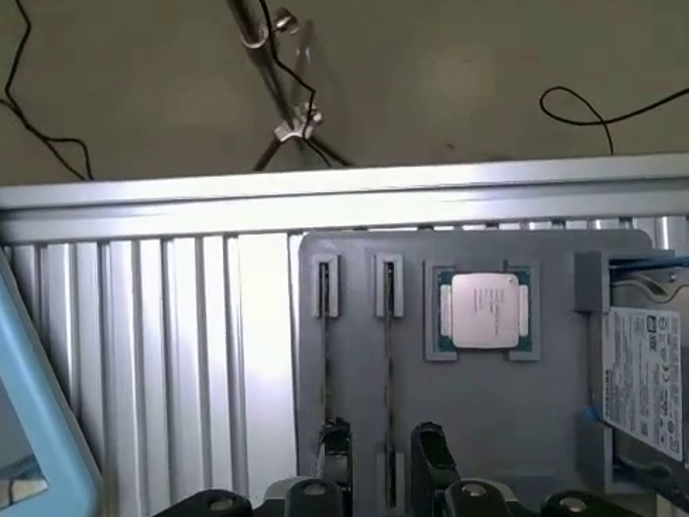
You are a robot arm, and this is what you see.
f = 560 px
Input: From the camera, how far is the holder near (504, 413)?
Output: 12.5 inches
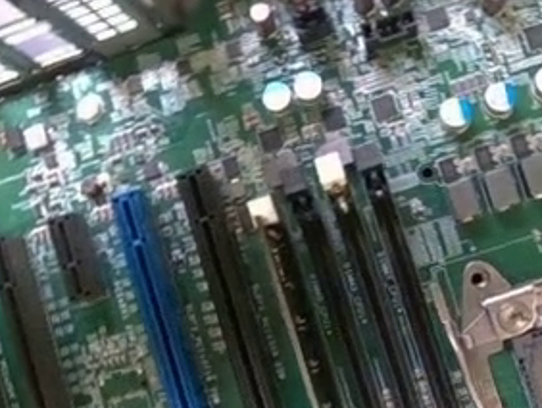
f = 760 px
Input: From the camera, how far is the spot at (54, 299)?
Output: 9.0 inches
